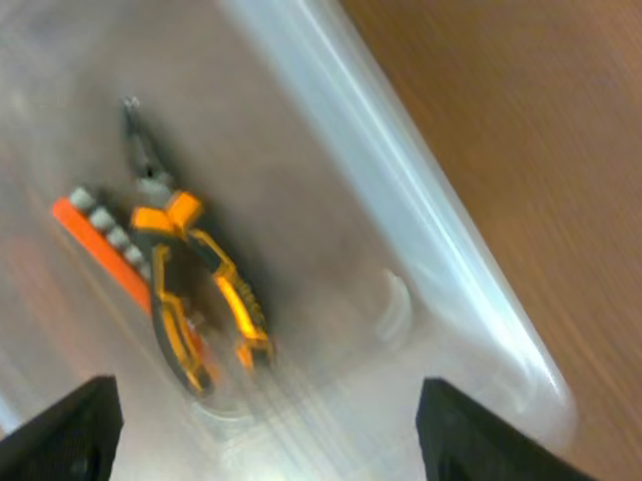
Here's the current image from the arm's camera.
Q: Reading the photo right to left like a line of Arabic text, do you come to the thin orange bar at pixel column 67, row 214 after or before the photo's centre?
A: after
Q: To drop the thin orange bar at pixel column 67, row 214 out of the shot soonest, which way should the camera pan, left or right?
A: right
